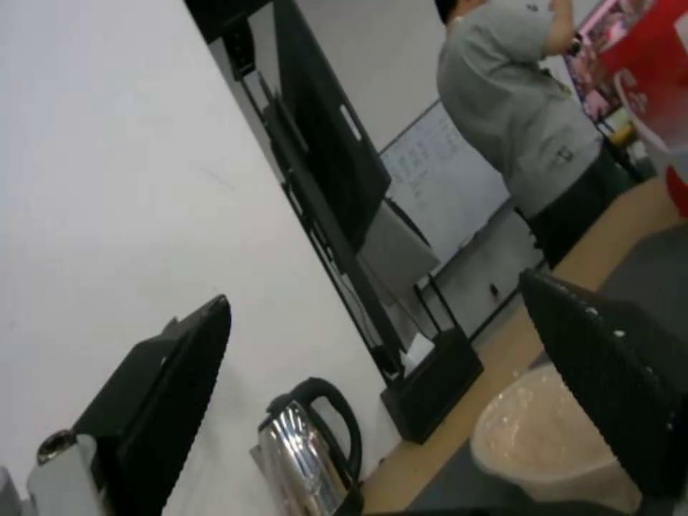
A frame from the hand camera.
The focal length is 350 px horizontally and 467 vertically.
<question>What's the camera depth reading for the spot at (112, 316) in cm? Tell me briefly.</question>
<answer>Estimated at 78.0 cm.</answer>
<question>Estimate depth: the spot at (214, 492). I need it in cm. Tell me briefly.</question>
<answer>75.7 cm from the camera.</answer>
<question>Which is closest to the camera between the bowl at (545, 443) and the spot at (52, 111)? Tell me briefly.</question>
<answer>The bowl at (545, 443).</answer>
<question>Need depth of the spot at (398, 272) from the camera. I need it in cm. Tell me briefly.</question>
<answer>The camera is 203.0 cm from the spot at (398, 272).</answer>
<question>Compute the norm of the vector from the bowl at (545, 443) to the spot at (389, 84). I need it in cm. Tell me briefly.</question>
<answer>315.1 cm or so.</answer>
